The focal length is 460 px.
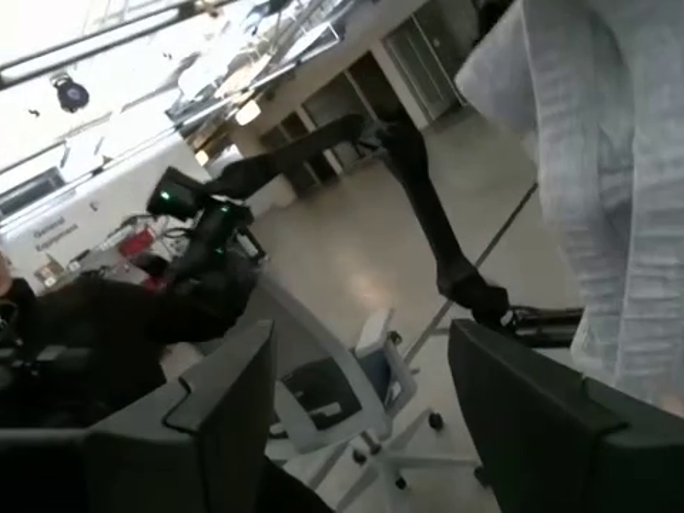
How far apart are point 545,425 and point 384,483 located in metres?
1.886

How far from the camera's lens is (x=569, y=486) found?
0.065 metres

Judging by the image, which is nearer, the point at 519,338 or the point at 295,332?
the point at 519,338

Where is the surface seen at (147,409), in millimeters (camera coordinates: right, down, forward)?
(-27, 21, 62)

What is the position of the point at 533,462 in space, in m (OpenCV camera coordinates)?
(0.030, 0.033, 0.074)

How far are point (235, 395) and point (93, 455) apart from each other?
0.120 feet

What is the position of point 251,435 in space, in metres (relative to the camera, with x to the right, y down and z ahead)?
(-0.016, 0.032, 0.081)

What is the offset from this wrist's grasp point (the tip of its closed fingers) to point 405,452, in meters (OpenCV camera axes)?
(0.244, 0.758, 1.718)

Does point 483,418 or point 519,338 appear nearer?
point 483,418

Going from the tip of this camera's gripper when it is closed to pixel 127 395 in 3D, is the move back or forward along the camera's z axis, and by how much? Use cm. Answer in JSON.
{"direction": "forward", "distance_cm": 51.6}

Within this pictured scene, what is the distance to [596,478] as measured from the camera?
0.060 meters

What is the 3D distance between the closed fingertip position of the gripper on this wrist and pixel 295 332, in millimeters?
1364

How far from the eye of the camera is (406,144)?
2.146 feet

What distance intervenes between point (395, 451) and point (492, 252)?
1701 mm

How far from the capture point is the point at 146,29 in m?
2.635

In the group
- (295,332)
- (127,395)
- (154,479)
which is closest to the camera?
(154,479)

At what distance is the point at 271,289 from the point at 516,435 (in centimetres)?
131.3

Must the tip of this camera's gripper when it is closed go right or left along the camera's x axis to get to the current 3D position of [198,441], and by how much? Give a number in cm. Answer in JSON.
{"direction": "left", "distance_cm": 2.2}

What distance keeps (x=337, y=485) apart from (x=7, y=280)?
165.0 cm

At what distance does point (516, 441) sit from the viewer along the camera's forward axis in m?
0.078

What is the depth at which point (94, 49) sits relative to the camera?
7.937ft

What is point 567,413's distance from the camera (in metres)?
0.065

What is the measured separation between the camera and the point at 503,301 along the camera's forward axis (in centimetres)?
79.9

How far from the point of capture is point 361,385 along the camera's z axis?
1.448 m

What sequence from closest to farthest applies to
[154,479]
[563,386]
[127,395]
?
[154,479]
[563,386]
[127,395]

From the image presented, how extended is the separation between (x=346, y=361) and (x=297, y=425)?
0.919 ft

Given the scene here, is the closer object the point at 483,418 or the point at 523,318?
the point at 483,418
